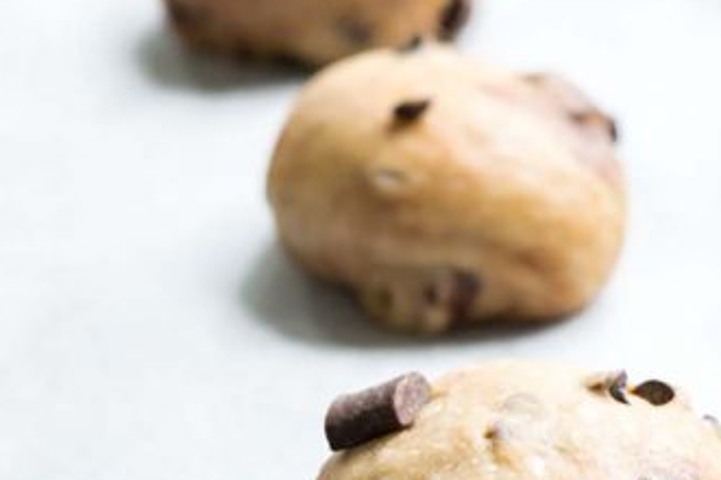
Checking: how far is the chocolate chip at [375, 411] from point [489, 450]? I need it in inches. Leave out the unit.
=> 0.6
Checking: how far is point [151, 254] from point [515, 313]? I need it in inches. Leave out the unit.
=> 2.2
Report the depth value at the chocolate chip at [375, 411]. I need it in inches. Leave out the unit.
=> 15.3
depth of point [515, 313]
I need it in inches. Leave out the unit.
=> 18.0
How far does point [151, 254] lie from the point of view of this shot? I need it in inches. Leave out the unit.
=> 18.8
